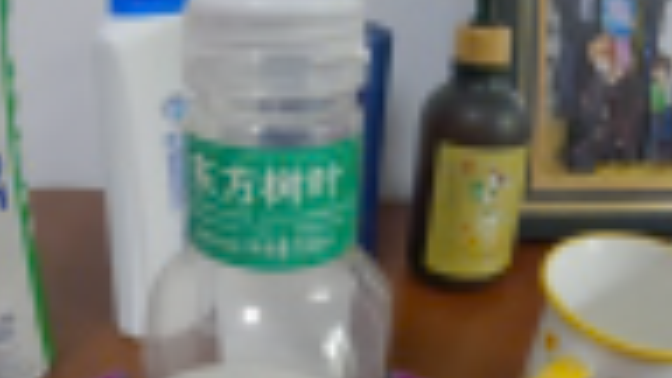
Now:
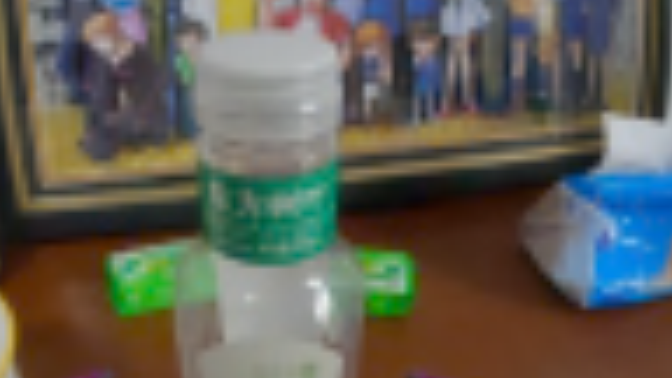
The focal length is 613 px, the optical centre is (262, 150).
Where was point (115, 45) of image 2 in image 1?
[612, 67]
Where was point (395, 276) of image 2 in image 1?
out of view
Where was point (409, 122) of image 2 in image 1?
out of view
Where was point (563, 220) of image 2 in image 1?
out of view
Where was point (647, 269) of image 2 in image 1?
out of view
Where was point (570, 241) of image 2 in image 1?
out of view
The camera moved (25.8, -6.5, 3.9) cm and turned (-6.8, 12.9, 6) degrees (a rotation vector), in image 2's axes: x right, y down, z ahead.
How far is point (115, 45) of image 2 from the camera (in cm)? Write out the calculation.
Match in image 1: (612, 67)
Lens distortion: too large to triangulate
Depth by eye ≈ 41.0 cm
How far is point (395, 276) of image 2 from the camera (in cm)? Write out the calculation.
Match in image 1: out of view, so can't triangulate
Depth by eye ≈ 36.2 cm
